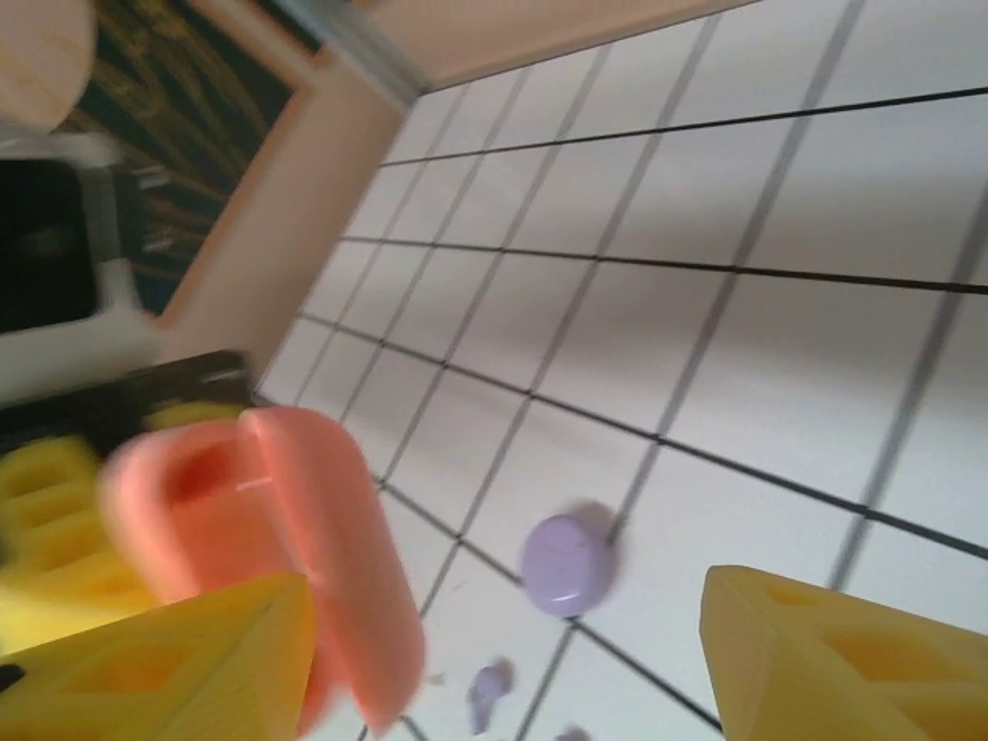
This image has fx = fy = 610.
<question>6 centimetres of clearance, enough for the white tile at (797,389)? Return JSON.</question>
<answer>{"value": false}</answer>
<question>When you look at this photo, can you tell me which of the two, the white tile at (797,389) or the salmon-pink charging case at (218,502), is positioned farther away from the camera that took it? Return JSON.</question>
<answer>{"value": "white tile"}</answer>
